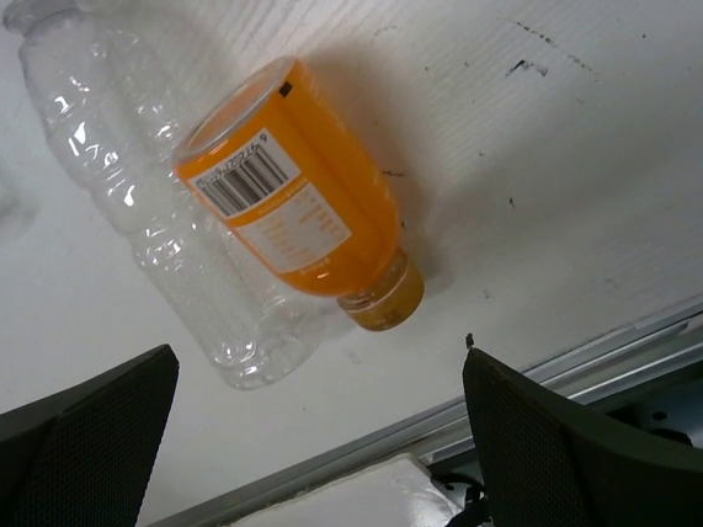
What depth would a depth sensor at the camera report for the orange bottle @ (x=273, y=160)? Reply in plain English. Relative to the camera, the orange bottle sits at a depth of 16.0 centimeters.
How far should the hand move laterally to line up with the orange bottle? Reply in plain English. Taken left-right from the claw, the orange bottle is located 1.6 centimeters to the left.
